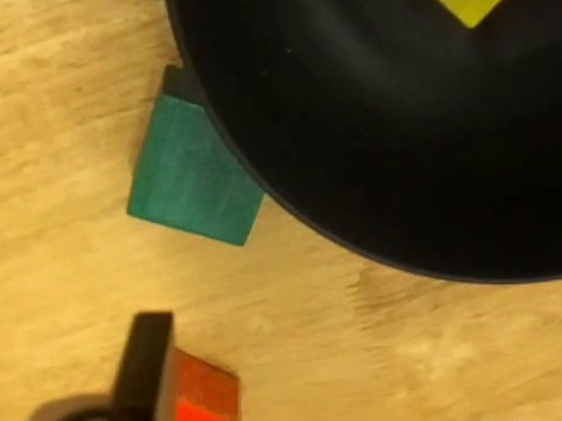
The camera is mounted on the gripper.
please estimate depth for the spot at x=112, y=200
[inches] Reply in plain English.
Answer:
The distance from the camera to the spot at x=112, y=200 is 10.9in.
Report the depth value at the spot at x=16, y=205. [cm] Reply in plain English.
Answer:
The range from the camera to the spot at x=16, y=205 is 27.4cm.
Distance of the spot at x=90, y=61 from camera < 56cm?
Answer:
Yes
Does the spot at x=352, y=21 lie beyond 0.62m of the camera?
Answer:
No
